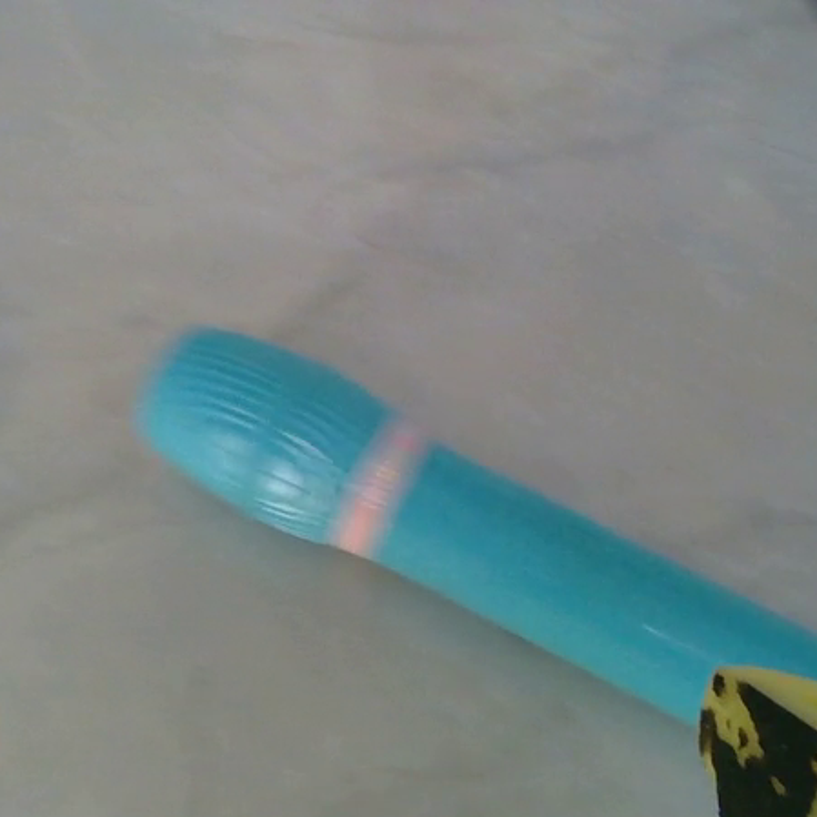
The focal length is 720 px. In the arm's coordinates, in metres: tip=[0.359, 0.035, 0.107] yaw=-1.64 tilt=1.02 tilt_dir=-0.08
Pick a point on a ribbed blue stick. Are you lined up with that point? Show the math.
Ribbed blue stick: at (486, 537)
Going straight down, the gripper lands at: (334, 789)
Gap right in the image ≈ 0.036 m
Gap up in the image ≈ 0.050 m
Image right, in the arm's axes = (cos(yaw), sin(yaw)) = (cos(-1.64), sin(-1.64)) = (-0.069, -0.998)
Image up, in the arm's axes = (-sin(yaw), cos(yaw)) = (0.998, -0.069)
Move = gap right × image right + gap up × image up = 0.036 × (-0.069, -0.998) + 0.050 × (0.998, -0.069) = (0.047, -0.039) m
New position = tip + move = (0.359, 0.035) + (0.047, -0.039) = (0.406, -0.004) m
Distance to move = √(0.047² + (-0.039)²) = 0.061 m
Lined up (within 0.02 m)? 0.061 ≥ 0.02, so no
